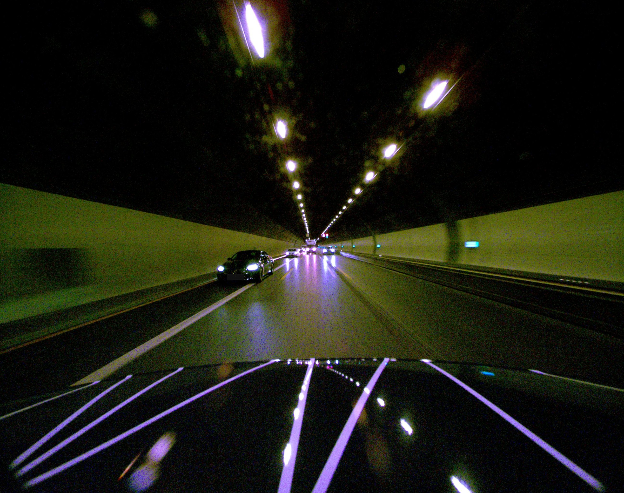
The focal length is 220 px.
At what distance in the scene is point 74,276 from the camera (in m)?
6.17

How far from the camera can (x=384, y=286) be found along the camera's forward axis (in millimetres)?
8610

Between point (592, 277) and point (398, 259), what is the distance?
14476 mm

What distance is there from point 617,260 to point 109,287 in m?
16.6

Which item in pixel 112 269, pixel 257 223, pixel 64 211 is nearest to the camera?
pixel 64 211

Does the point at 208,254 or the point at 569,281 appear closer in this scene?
the point at 569,281

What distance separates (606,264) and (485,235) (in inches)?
215

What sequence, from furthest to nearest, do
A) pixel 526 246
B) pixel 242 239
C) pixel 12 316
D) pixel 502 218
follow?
pixel 242 239 > pixel 502 218 > pixel 526 246 > pixel 12 316

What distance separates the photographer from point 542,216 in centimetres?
942

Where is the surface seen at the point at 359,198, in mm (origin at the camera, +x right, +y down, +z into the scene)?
(5656, -5689, 26123)

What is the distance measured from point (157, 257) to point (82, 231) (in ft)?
10.4

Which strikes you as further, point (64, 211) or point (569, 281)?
point (569, 281)

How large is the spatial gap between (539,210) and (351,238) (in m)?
46.7

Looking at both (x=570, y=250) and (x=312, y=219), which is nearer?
(x=570, y=250)

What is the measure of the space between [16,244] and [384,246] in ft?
102

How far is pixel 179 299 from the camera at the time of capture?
24.8 feet

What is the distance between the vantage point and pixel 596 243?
7.74 metres

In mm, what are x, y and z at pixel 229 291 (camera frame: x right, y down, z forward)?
(-3275, 1801, 8718)

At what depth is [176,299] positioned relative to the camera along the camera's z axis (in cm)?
750

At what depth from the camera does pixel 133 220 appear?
26.9 feet

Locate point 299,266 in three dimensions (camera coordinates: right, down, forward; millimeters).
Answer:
(-1034, 1702, 18398)

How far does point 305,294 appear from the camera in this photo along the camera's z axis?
307 inches

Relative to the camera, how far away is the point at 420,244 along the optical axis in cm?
2070
